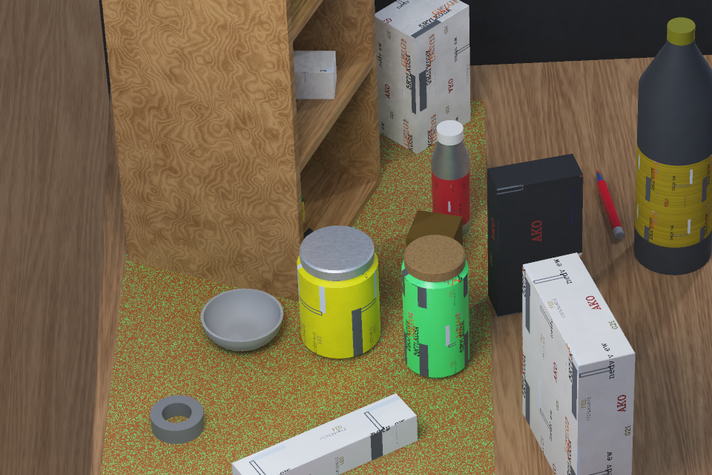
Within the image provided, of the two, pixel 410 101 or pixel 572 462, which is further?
pixel 410 101

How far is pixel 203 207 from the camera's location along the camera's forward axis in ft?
11.383

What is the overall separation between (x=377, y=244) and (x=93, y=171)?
1.444 meters

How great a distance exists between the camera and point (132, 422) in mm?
3353

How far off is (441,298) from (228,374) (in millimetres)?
262

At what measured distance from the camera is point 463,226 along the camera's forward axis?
357.5cm

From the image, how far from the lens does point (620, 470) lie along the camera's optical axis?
3.199m

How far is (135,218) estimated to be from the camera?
11.555 ft

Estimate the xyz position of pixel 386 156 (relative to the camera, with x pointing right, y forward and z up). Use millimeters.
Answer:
(36, 3703, 95)

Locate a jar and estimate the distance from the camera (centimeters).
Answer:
(435,306), 332.2 centimeters

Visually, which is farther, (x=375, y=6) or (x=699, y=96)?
(x=375, y=6)

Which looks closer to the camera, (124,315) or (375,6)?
(124,315)

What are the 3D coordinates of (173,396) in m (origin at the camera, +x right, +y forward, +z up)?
(-0.195, 3.355, -0.171)

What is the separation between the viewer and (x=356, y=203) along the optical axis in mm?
3617

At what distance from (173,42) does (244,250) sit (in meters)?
0.275

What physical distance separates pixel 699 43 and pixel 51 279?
4.107 feet

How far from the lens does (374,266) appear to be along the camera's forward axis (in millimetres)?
3374

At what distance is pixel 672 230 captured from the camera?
347.7 centimetres
